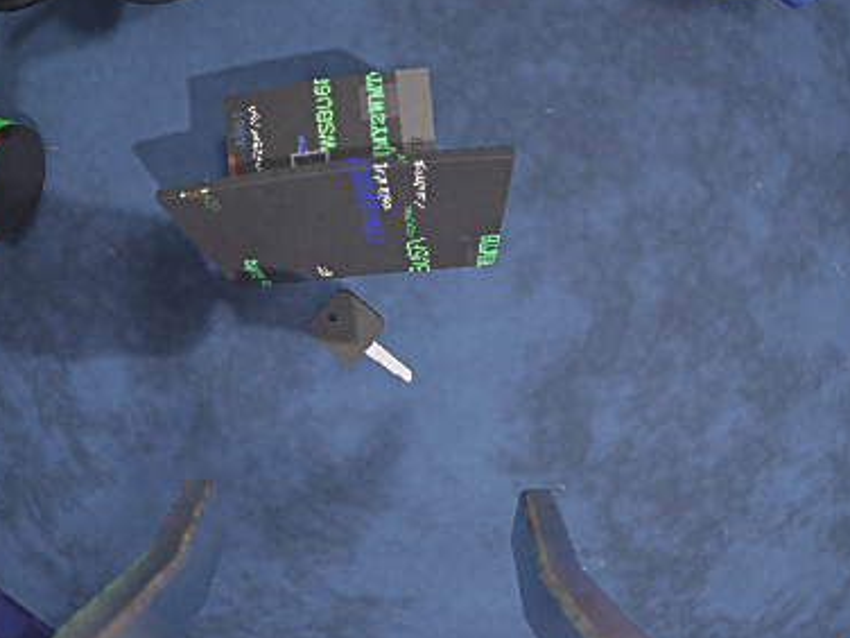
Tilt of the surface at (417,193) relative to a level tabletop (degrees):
56
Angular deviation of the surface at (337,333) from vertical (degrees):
89
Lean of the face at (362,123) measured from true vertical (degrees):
90
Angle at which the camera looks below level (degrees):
76
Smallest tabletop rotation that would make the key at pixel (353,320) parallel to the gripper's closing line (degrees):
40
